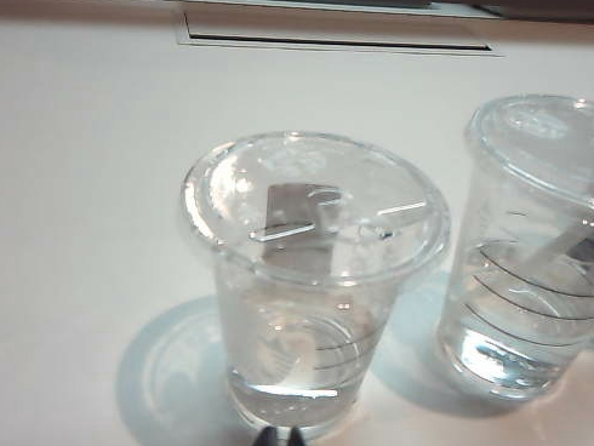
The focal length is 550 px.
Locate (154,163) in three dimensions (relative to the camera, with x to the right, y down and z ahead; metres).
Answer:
(-0.102, -0.043, 0.406)

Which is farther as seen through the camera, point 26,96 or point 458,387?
point 26,96

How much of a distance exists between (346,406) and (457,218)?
192 millimetres

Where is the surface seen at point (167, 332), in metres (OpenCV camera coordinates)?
(-0.064, 0.055, 0.281)

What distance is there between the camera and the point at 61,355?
26.5cm

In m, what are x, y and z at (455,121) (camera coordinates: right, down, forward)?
(0.151, -0.097, 0.517)

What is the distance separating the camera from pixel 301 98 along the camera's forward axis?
522 millimetres

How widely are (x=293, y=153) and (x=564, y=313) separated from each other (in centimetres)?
13.0

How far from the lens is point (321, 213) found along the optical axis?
20.3 centimetres

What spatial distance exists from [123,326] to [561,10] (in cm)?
83.9

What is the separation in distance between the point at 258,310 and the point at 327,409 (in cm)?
7.0

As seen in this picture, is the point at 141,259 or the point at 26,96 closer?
the point at 141,259

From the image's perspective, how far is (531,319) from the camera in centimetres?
22.8

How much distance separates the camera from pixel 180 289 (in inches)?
12.05

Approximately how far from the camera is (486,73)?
2.073 ft

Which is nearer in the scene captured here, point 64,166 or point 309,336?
point 309,336

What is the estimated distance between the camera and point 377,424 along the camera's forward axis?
0.247 metres

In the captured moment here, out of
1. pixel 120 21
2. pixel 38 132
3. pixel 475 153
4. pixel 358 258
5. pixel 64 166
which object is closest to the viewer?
pixel 358 258

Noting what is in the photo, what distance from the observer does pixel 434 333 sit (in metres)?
0.294

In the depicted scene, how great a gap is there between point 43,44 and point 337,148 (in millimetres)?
450

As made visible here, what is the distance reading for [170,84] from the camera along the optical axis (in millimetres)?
517

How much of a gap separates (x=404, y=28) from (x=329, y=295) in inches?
25.16

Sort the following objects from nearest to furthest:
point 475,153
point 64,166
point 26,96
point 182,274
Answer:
point 475,153, point 182,274, point 64,166, point 26,96
